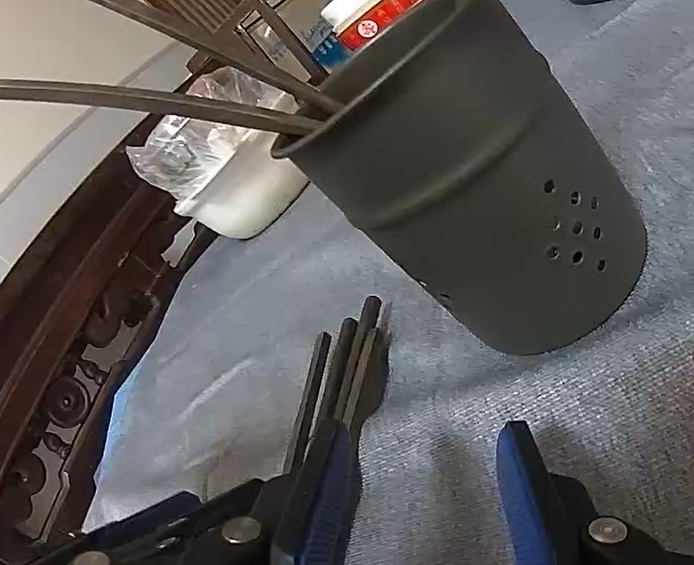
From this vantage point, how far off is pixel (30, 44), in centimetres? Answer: 166.6
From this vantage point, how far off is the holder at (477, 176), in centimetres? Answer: 11.7
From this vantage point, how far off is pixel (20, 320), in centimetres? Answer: 51.2
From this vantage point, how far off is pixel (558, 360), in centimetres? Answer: 14.7
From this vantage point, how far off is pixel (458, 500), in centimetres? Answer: 14.2
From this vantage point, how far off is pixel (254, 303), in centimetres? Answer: 39.6
